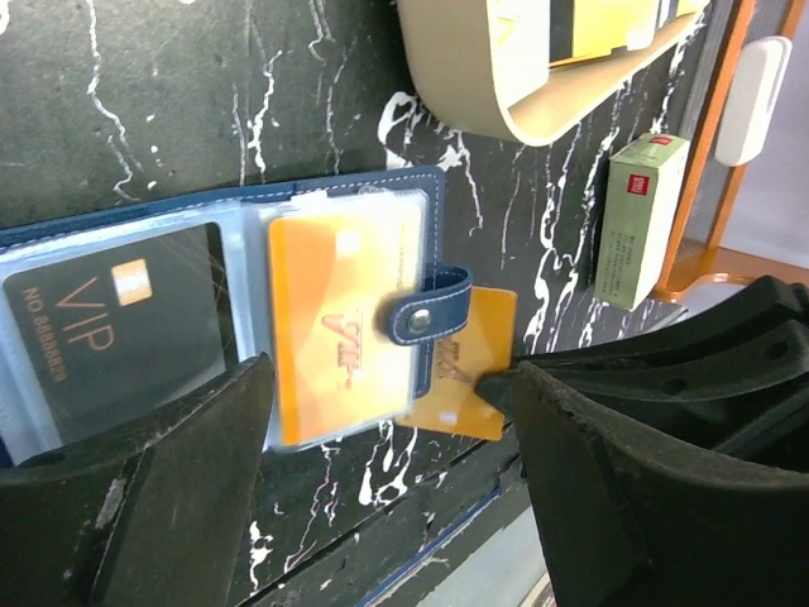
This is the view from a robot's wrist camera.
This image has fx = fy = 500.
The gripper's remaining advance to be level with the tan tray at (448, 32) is 7.7 cm.
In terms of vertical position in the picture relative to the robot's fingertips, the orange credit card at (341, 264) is further up.
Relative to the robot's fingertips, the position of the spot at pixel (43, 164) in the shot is higher.
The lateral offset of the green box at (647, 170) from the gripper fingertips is 16.0 cm to the right.
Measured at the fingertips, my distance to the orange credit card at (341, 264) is 4.0 cm.
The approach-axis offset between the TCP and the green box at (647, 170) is 18.7 cm.
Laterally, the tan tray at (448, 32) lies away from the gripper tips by 1.7 cm to the right.
